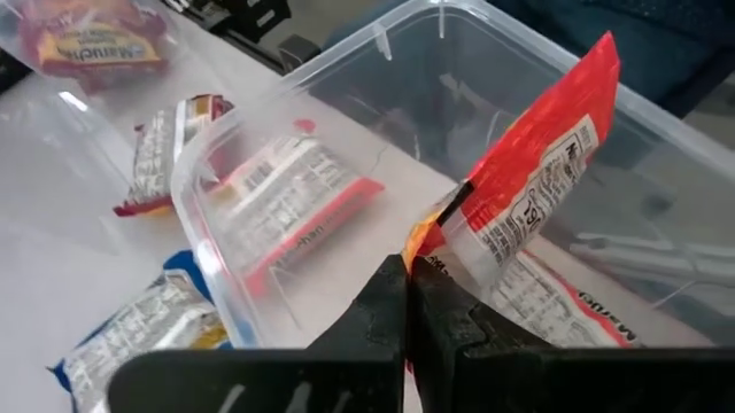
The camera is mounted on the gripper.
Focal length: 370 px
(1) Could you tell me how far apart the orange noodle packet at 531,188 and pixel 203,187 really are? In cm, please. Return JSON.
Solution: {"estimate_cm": 31.1}
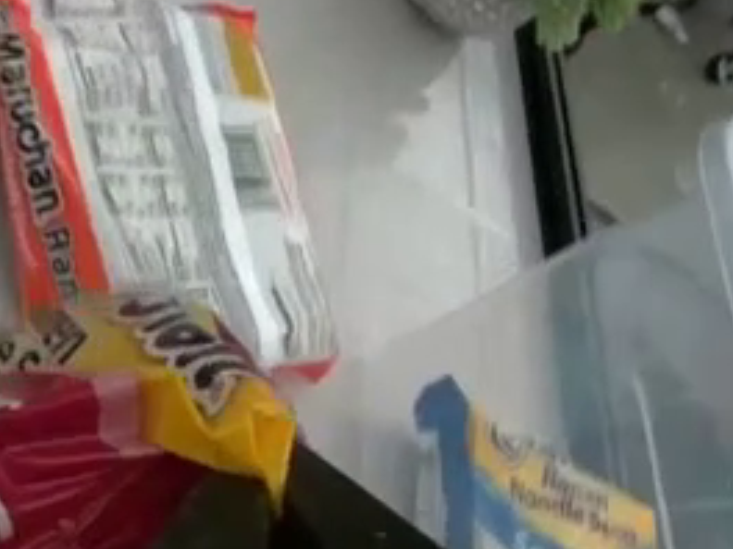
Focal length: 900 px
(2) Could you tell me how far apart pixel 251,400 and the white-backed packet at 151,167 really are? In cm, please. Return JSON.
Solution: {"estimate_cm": 17.5}
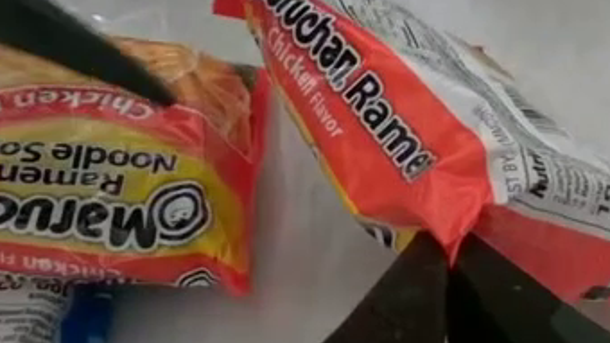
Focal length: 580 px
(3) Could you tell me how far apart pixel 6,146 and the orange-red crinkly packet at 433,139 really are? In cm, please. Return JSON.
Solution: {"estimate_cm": 14.8}
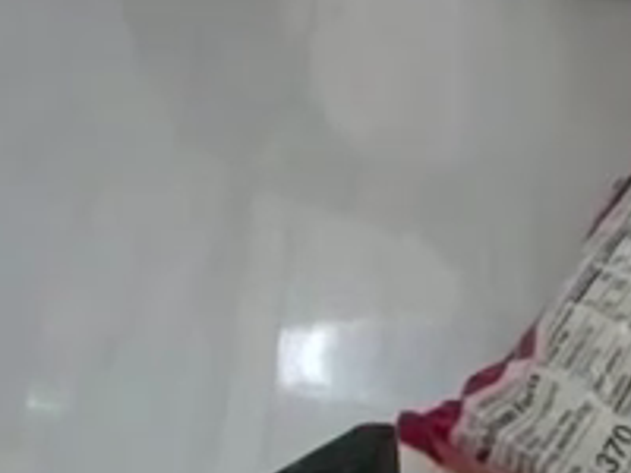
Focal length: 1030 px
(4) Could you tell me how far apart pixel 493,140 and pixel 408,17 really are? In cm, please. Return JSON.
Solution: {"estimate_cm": 6.4}
